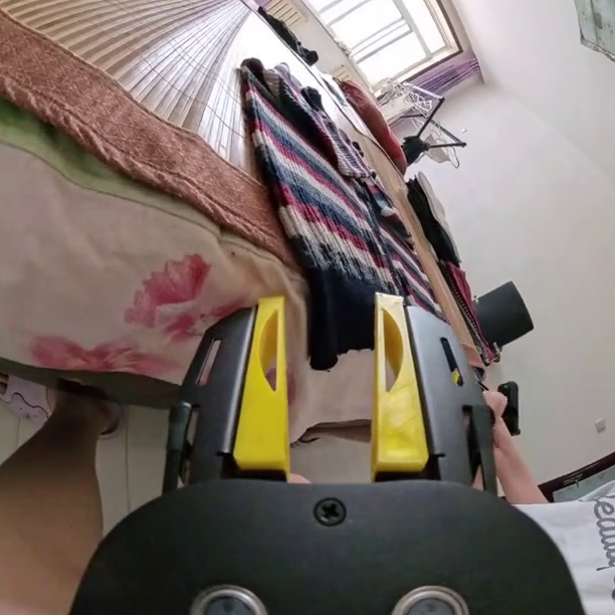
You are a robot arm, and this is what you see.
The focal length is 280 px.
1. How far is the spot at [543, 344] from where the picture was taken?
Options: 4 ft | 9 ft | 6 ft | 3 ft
9 ft
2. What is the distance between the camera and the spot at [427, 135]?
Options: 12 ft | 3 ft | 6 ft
12 ft
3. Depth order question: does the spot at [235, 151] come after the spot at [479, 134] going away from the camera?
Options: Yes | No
No
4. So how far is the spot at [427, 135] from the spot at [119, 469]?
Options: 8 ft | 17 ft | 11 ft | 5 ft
17 ft
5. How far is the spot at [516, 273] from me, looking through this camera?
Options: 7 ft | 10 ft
10 ft
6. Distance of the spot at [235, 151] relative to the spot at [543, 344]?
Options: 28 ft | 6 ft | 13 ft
13 ft
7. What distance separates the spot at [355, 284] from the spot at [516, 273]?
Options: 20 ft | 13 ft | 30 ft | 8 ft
13 ft
